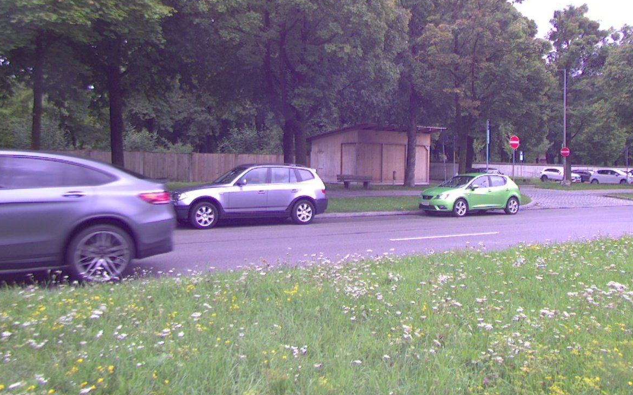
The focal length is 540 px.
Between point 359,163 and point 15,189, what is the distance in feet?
94.5

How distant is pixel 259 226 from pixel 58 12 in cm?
637

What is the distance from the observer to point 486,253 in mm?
7316

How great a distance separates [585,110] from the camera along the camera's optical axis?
125 feet

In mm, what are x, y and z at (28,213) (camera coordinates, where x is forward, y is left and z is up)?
(6268, 3248, -159)

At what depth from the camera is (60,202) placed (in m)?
6.41

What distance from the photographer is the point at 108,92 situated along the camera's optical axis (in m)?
22.5

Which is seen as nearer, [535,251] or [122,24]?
[535,251]

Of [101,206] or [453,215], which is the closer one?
[101,206]

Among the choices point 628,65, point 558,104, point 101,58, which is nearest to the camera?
point 101,58

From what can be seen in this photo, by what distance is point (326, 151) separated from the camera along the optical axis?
121 ft

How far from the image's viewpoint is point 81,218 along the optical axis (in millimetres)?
6534

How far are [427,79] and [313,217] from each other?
38.2ft

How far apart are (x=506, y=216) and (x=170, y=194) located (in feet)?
37.3

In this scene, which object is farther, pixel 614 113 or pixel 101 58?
pixel 614 113

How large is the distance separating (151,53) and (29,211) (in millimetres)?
17952

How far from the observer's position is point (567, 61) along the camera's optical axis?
39.3m

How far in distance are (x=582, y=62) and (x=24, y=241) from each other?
42767 mm

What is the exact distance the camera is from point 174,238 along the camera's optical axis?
699 cm

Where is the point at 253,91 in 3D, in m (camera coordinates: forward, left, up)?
(23.47, 2.72, 4.49)

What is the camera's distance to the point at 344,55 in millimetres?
18306

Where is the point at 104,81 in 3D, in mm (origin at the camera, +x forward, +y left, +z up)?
(24633, 9628, 5097)

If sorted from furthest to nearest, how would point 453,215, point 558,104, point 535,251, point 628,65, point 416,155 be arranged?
point 558,104, point 416,155, point 628,65, point 453,215, point 535,251
